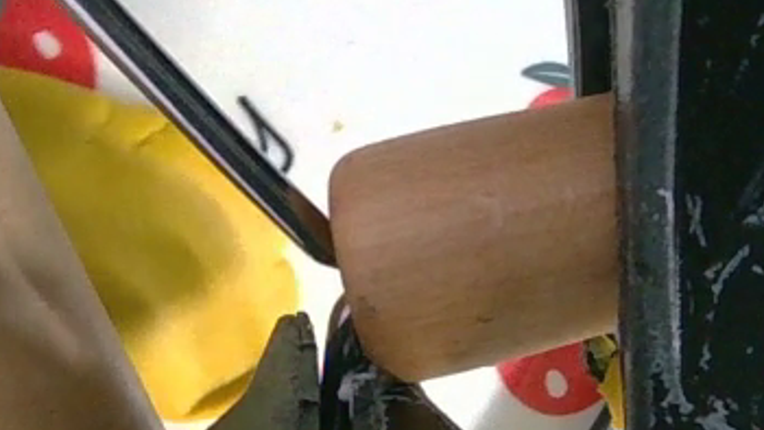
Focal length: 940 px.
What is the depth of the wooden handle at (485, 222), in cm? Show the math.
Real span ≈ 2.7 cm
Endpoints: (463, 123), (515, 358)
Span in pixels = sqrt((515 - 463)^2 + (358 - 123)^2) = 241 px
Depth = focal length * real span / span in pixels = 940 * 2.7 / 241 = 10.5 cm
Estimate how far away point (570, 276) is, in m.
0.100
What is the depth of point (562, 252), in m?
0.099
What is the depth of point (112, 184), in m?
0.142
